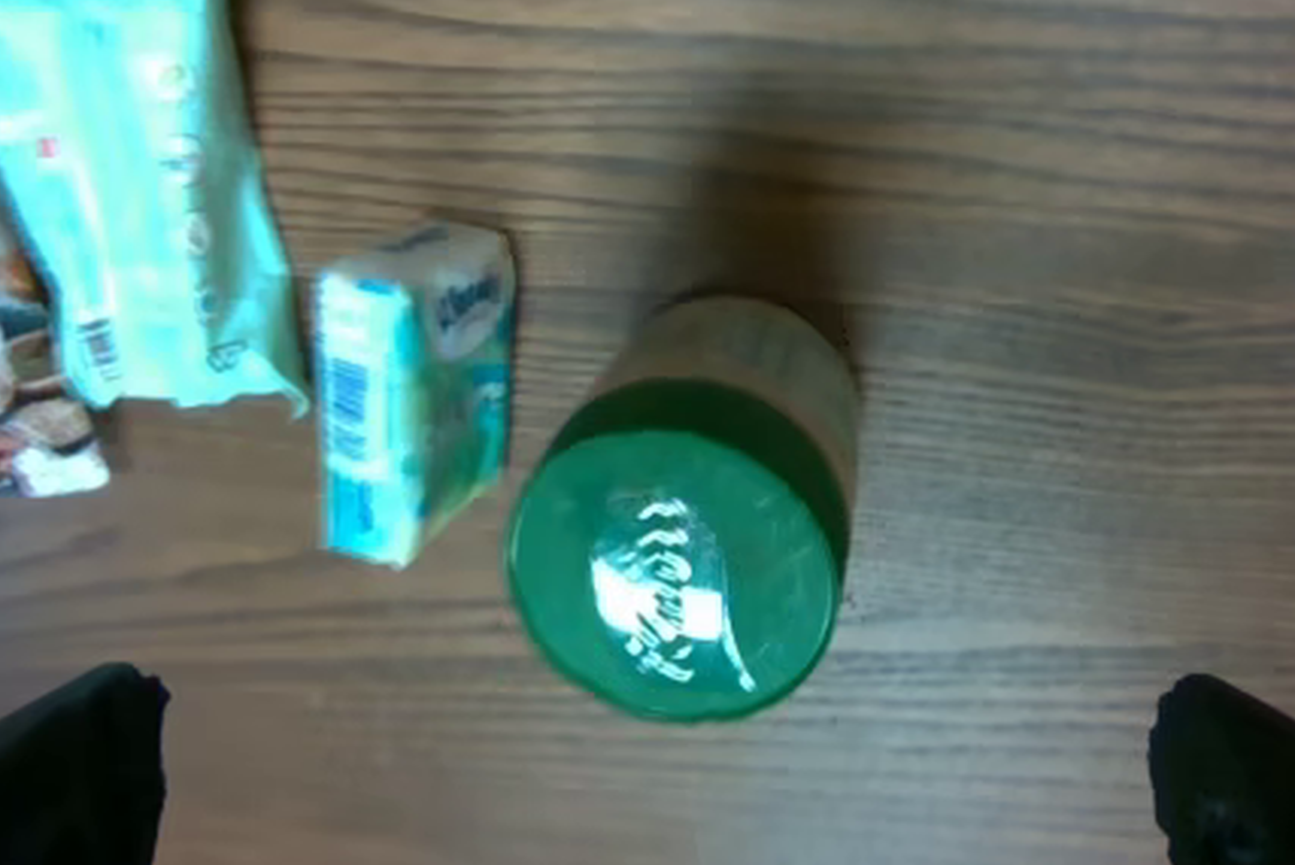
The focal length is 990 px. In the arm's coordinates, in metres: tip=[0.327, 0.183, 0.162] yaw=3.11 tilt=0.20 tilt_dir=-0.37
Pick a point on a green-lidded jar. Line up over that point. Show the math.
Green-lidded jar: pixel (680, 529)
Going straight down, the gripper lands at: (808, 270)
Offset right in the image ≈ -0.015 m
Offset up in the image ≈ -0.025 m
Image right, in the arm's axes = (cos(yaw), sin(yaw)) = (cos(3.11), sin(3.11)) = (-1.000, 0.032)
Image up, in the arm's axes = (-sin(yaw), cos(yaw)) = (-0.032, -1.000)
Move = offset right × image right + offset up × image up = -0.015 × (-1.000, 0.032) + (-0.025) × (-0.032, -1.000) = (0.016, 0.025) m
New position = tip + move = (0.327, 0.183) + (0.016, 0.025) = (0.343, 0.208) m
Distance to move = √(0.016² + 0.025²) = 0.030 m
Lined up already (within 0.02 m)? 0.030 ≥ 0.02, so no
